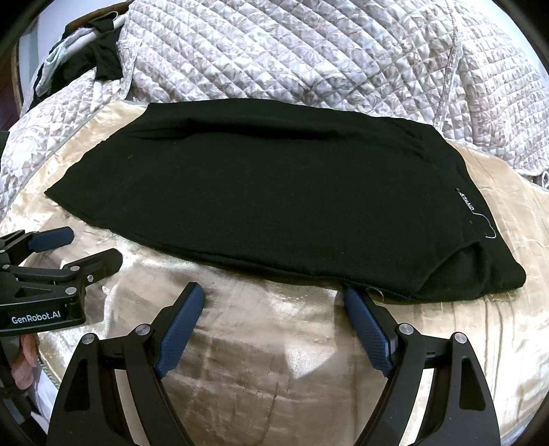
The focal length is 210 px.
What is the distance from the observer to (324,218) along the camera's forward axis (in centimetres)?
14.0

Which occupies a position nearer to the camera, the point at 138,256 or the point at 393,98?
the point at 138,256

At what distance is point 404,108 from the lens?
0.34 m

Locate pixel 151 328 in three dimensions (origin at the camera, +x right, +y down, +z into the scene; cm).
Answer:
(-4.8, 4.1, 6.6)

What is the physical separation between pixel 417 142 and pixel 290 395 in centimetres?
31.8

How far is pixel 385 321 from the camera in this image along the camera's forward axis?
73mm

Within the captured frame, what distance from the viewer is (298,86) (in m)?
0.34

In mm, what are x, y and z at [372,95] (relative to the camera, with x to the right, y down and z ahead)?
(194, -256, 335)

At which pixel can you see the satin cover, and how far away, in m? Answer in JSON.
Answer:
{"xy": [274, 344], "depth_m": 0.090}

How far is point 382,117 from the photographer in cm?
31.0

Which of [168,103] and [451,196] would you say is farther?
[168,103]

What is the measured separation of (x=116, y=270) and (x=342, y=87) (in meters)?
0.43

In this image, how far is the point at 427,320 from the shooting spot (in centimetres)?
8.9

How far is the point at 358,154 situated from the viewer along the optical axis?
20.2 centimetres

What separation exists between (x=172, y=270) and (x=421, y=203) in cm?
19.5

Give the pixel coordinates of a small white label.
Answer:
(467, 202)

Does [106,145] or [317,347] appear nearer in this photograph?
[317,347]

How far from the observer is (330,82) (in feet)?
1.06

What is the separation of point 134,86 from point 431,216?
635mm
